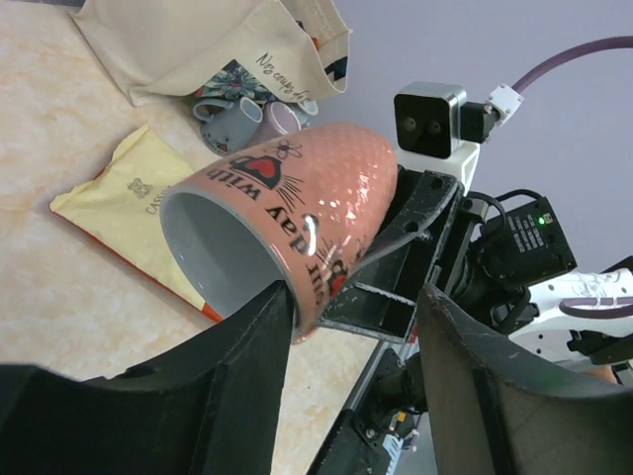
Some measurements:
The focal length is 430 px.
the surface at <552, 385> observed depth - 62 mm
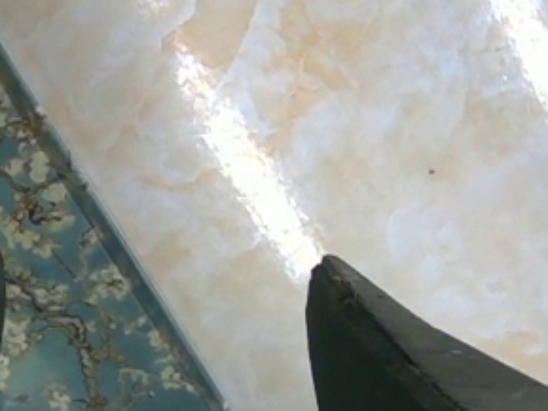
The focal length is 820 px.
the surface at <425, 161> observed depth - 371 mm
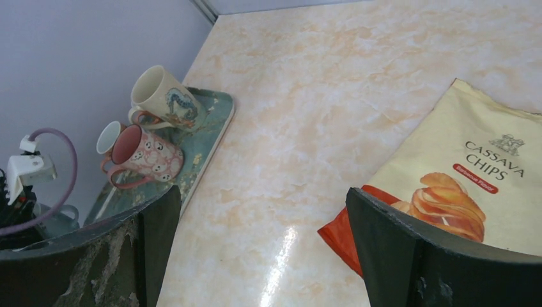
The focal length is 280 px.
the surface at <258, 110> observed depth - 569 mm
